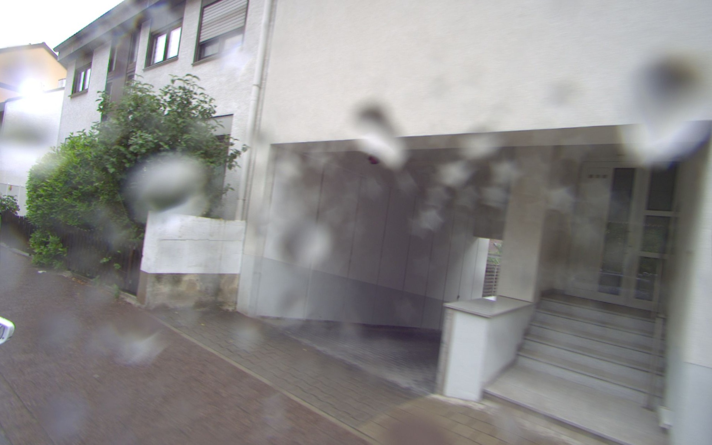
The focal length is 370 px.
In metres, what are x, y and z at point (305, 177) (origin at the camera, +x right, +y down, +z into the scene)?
(-0.96, -0.98, 6.78)

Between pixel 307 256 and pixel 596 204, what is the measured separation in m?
5.26

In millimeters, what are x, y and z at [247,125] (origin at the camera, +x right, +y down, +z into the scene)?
(-1982, -1854, 6569)

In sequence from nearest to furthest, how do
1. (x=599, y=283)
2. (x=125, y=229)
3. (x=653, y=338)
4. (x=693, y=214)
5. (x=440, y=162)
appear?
1. (x=693, y=214)
2. (x=653, y=338)
3. (x=125, y=229)
4. (x=599, y=283)
5. (x=440, y=162)

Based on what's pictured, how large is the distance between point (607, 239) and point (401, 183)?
14.7 feet

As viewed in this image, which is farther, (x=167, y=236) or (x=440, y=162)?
(x=440, y=162)

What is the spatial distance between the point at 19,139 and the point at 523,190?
23.8m

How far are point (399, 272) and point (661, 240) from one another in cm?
554

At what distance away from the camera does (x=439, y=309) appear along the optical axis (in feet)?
39.9

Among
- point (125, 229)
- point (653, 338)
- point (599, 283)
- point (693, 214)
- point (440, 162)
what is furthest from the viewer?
point (440, 162)

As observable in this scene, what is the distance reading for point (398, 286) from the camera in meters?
9.86

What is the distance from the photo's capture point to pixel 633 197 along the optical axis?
6039 mm

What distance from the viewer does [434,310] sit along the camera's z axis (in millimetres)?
11812

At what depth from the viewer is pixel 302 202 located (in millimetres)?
6798

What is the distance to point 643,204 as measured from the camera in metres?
6.04

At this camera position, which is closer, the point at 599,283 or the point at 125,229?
the point at 125,229

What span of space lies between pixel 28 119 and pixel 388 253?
68.3 feet

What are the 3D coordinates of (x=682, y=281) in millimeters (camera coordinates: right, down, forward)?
(3490, 507, 3931)

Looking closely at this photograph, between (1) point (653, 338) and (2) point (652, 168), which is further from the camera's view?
(2) point (652, 168)

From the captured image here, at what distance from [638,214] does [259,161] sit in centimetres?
640

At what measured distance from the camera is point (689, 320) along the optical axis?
3097 millimetres

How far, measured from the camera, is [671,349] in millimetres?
4151

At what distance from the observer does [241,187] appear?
20.7ft
